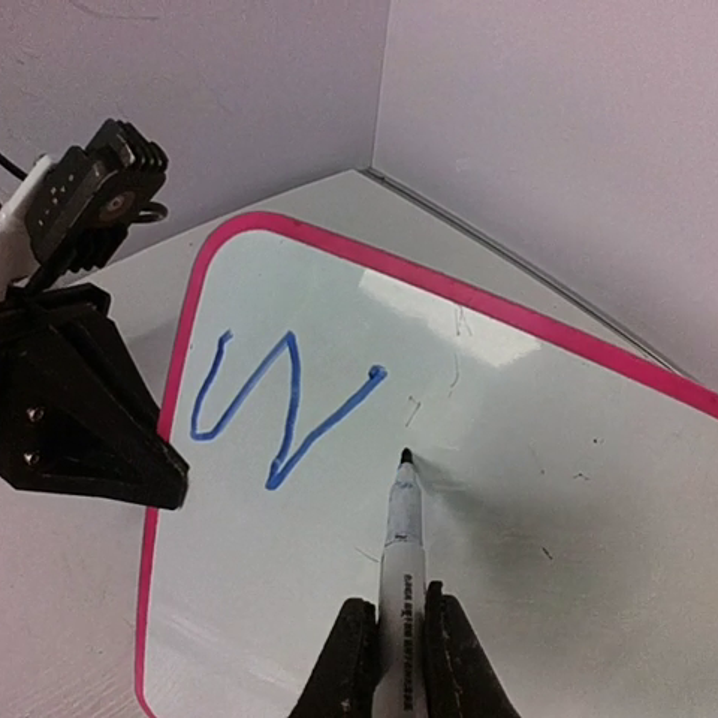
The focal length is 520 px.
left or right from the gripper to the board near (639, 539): right
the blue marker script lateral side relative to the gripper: left
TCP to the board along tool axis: 1 inch
